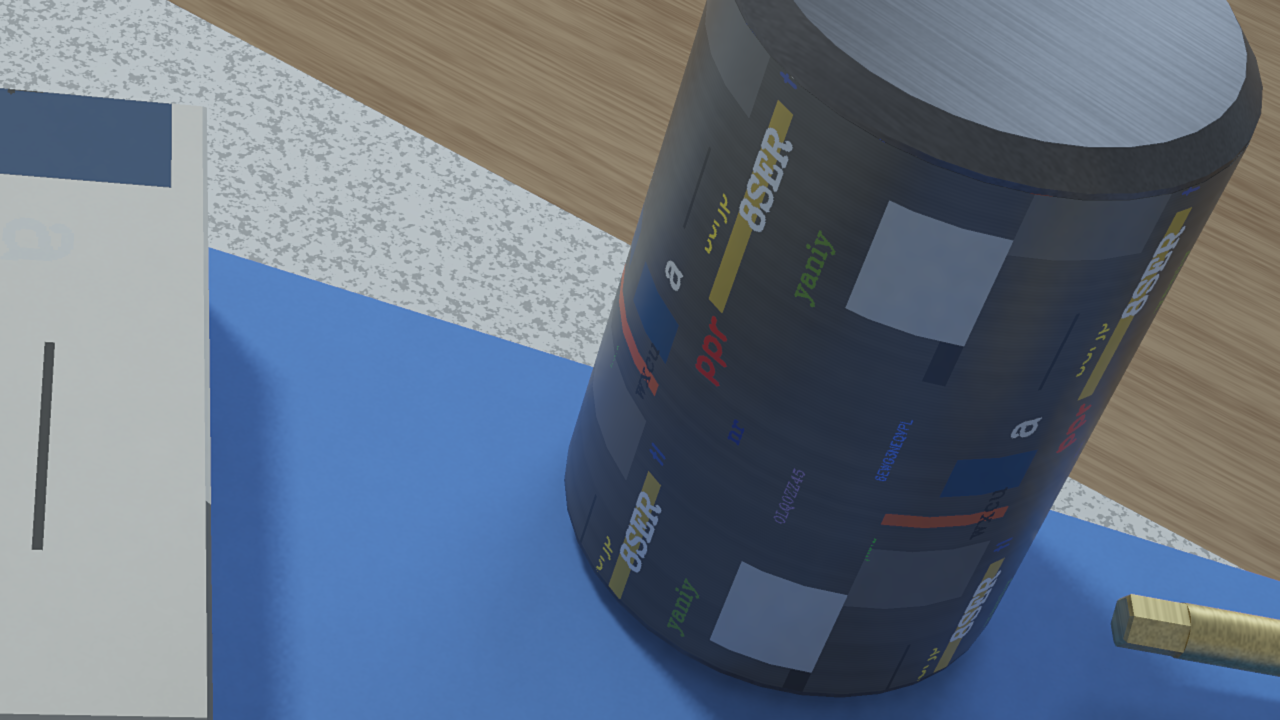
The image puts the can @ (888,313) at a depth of 28.0 centimetres.
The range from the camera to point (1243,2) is 195.0 centimetres.
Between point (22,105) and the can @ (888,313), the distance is 14.1 centimetres.
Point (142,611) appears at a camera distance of 27.4 centimetres.
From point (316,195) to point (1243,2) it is 168.9 centimetres.
